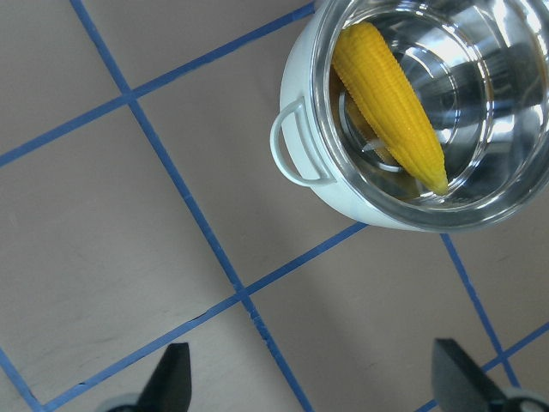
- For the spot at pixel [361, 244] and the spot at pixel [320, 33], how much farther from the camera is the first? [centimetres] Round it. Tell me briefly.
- 16 cm more distance.
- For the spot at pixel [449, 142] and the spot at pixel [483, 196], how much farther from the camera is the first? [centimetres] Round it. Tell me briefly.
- 6 cm more distance.
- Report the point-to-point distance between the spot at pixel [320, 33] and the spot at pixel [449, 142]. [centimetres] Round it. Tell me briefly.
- It's about 20 cm.
